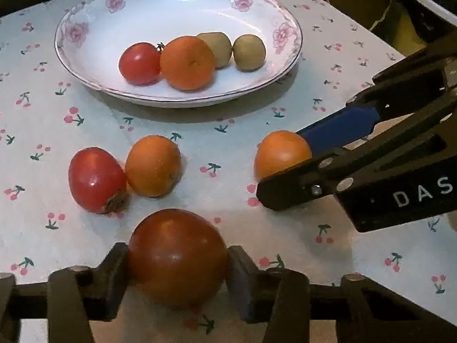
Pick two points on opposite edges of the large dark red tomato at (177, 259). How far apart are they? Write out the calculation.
Actual span ≈ 3.7 cm
Opposite edges: (166, 305), (189, 212)
Span in the image = √((189 − 166)² + (305 − 212)²) = 96 px
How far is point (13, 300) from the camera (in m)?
0.081
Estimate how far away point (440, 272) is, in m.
0.153
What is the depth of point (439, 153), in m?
0.081
